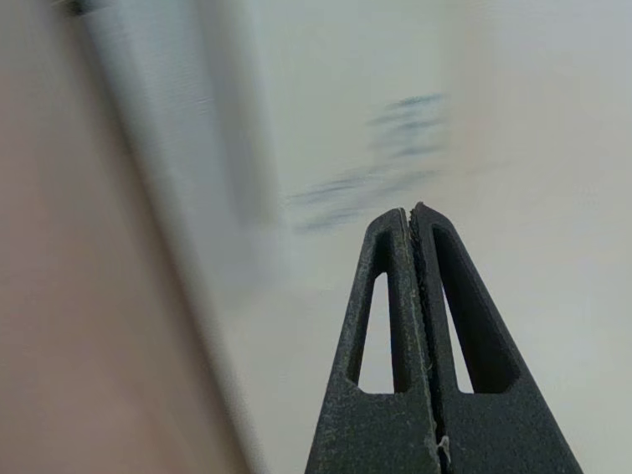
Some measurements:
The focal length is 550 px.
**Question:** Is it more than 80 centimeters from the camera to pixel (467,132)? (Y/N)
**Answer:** N

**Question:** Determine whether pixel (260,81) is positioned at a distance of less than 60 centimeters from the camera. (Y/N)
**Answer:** Y

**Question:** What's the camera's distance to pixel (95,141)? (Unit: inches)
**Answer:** Approximately 11.8 inches

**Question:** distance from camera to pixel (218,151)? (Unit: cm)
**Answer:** Approximately 28.7 centimeters

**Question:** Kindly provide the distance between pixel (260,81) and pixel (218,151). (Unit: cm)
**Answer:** Approximately 4.2 centimeters

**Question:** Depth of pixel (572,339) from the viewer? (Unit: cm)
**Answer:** Approximately 45.9 centimeters

